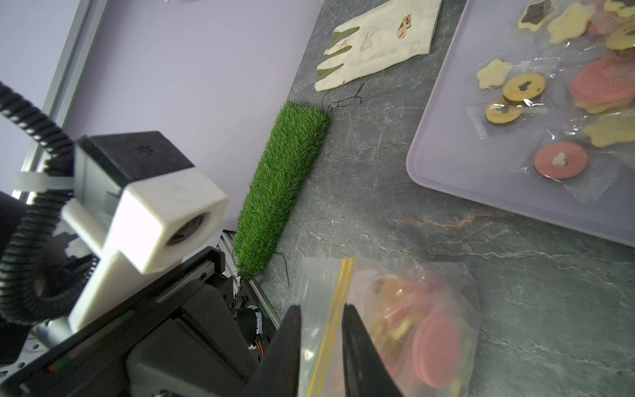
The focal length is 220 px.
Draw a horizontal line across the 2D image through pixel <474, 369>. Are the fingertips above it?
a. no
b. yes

b.

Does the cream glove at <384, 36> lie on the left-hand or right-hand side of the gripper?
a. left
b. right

b.

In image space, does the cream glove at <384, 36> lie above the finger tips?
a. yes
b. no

a.

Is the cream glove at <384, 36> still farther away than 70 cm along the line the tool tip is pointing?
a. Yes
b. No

b.

